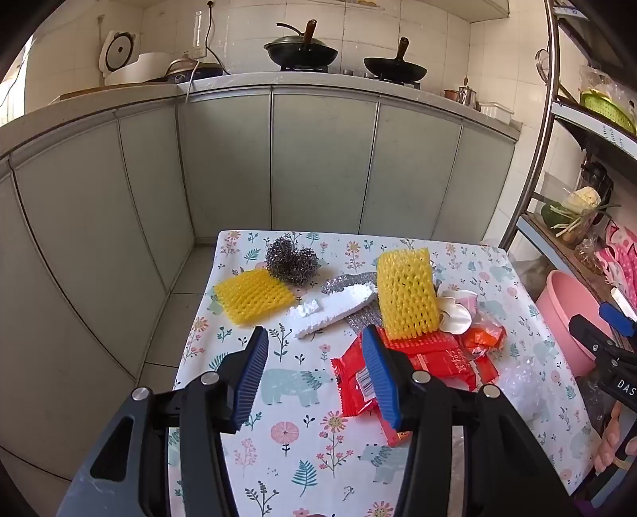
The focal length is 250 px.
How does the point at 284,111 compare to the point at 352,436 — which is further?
the point at 284,111

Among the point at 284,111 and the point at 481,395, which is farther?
the point at 284,111

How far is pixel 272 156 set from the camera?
858mm

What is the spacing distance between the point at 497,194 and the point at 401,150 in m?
0.631

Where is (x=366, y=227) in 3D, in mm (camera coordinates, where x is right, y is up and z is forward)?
(229, 200, 1106)

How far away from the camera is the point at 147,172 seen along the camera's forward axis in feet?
1.942

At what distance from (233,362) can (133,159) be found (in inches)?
28.98

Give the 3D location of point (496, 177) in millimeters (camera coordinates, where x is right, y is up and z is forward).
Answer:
(911, 472, 931)

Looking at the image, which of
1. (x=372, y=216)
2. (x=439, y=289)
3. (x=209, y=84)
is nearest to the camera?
(x=439, y=289)

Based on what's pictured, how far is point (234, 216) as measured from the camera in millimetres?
1011

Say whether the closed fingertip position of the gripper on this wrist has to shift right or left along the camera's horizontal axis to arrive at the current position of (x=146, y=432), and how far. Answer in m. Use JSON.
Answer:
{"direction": "left", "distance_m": 0.049}

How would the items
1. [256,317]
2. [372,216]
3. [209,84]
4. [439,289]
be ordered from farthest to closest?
[372,216], [209,84], [439,289], [256,317]

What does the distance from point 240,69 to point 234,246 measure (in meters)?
1.341

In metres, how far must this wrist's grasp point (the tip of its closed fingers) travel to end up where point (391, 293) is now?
0.096

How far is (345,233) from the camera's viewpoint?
3.675ft

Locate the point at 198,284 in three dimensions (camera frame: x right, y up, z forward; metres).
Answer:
(-0.482, -0.055, 0.920)

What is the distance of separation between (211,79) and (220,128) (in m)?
0.204

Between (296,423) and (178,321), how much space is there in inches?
30.29

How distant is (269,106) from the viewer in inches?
28.70

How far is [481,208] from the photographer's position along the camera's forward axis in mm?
1053

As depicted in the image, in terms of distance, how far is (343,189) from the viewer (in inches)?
38.27

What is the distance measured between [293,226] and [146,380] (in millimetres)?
856

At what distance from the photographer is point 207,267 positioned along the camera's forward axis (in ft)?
3.286

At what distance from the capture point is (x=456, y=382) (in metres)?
0.166

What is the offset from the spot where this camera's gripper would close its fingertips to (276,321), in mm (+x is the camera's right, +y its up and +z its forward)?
(-43, -20, 126)

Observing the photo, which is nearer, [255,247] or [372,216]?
[255,247]

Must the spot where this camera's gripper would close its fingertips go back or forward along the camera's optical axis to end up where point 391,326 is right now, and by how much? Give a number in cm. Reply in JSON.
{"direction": "forward", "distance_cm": 6.8}
